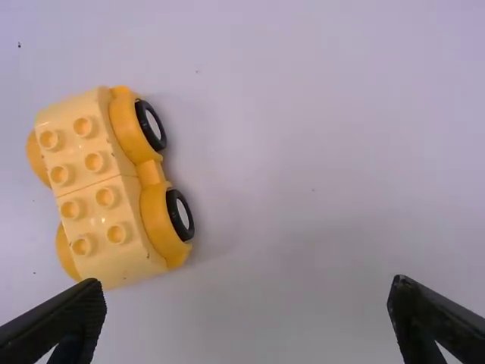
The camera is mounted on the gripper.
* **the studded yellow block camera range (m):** 0.13
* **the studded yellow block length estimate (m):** 0.09
